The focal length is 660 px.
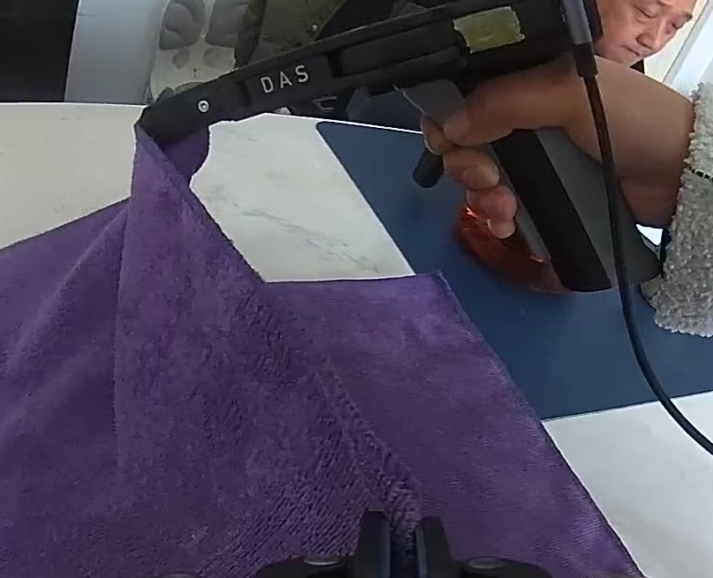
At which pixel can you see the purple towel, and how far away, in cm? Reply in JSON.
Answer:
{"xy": [50, 441], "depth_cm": 24.9}

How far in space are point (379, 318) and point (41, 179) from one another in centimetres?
25.8

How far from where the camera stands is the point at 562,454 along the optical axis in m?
0.363

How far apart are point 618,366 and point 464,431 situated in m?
0.185

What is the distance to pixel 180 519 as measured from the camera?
225mm

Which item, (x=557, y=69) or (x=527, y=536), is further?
(x=527, y=536)

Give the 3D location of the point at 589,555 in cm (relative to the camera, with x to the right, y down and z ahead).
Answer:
(12.0, 13.6, 30.4)

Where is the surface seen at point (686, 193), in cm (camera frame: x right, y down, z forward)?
(12.5, -4.0, 22.8)

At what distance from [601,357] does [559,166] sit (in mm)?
278

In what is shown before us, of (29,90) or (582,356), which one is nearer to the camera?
(582,356)

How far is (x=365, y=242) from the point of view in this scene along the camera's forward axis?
485mm

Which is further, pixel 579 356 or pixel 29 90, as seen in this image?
pixel 29 90

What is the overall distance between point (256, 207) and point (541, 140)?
282mm

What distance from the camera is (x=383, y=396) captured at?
1.173 feet

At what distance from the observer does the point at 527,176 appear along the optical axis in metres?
0.244

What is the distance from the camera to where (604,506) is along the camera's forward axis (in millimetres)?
352

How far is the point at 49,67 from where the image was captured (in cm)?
152.1

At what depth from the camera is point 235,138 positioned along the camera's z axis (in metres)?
0.551
